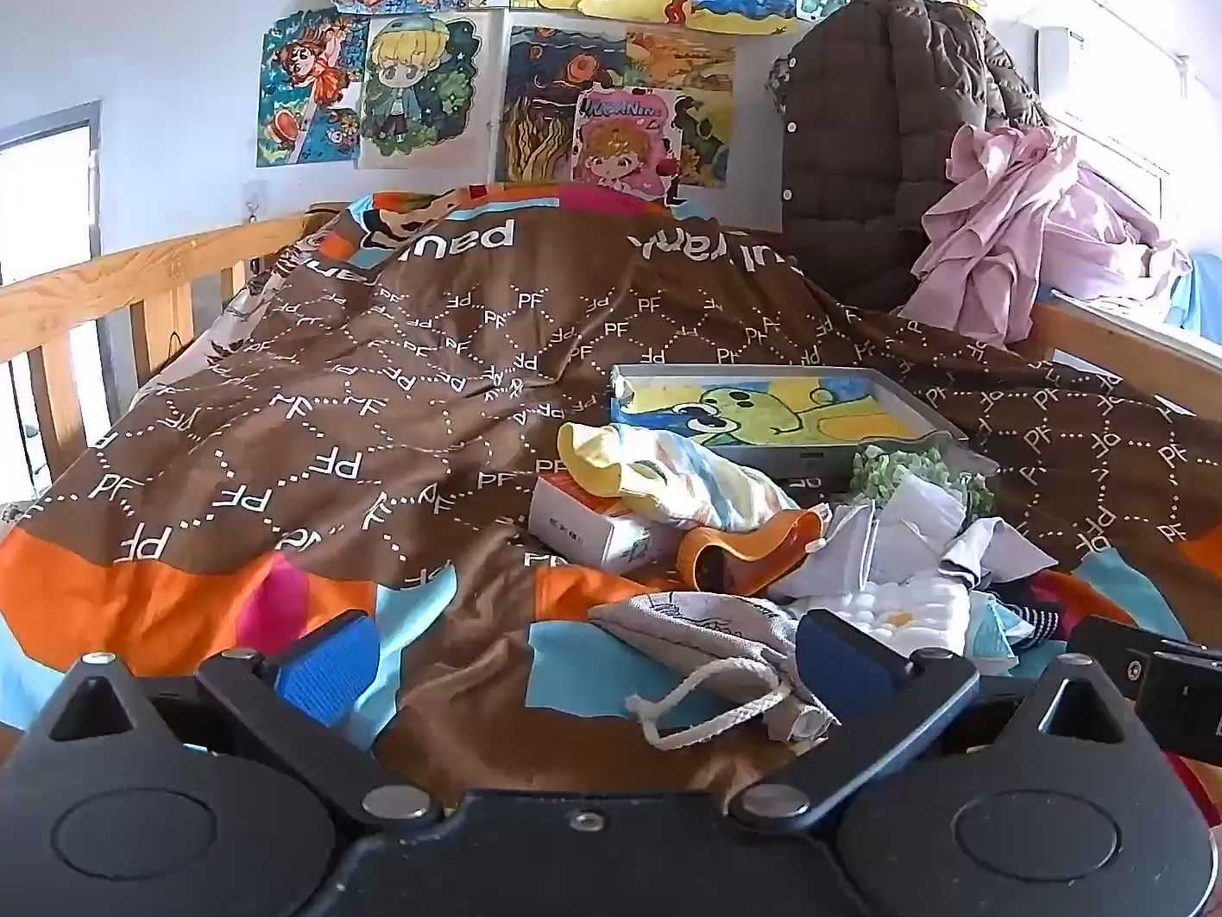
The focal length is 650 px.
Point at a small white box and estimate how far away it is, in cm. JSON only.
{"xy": [587, 529], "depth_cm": 42.6}
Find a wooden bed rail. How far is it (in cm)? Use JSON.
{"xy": [160, 272], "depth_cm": 57.6}
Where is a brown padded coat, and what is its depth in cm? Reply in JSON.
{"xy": [879, 85], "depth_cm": 93.2}
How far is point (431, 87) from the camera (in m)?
1.23
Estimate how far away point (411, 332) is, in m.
0.74
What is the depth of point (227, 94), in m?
1.15
